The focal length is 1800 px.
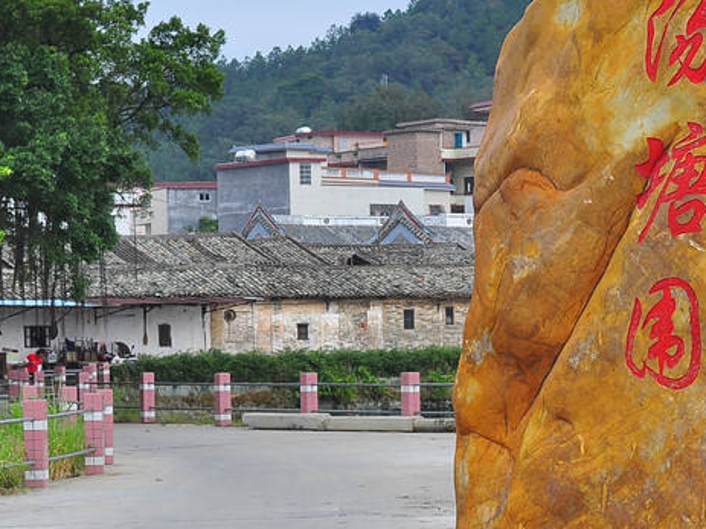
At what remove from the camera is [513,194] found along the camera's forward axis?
735 centimetres

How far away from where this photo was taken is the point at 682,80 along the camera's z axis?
22.2ft

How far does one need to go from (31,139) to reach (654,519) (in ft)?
77.3

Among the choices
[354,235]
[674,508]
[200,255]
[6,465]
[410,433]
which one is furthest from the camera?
[354,235]

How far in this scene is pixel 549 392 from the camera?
6.93m

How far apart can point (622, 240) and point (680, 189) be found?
1.11 feet

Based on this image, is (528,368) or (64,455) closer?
(528,368)

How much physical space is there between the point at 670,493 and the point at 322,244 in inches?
2063

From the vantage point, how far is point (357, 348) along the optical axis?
167 feet

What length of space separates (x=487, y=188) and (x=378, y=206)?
232ft

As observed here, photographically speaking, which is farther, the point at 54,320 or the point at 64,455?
the point at 54,320

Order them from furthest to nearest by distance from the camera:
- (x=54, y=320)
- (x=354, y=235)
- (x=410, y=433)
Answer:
(x=354, y=235) → (x=54, y=320) → (x=410, y=433)

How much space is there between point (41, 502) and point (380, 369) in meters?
26.9

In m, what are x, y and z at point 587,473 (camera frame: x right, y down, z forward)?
(0.87, 0.77, 6.64)

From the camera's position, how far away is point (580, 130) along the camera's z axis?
23.4 ft

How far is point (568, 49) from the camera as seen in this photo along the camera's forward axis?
7.29 m

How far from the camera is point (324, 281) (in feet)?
171

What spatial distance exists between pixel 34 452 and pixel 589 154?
15133mm

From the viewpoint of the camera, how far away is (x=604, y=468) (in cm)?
659

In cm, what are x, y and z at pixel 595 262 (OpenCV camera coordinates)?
(94, 0, 702)

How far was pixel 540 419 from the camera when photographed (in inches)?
274

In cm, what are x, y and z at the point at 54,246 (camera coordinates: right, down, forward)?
(-530, -32, 3171)

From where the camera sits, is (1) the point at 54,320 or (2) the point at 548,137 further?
(1) the point at 54,320
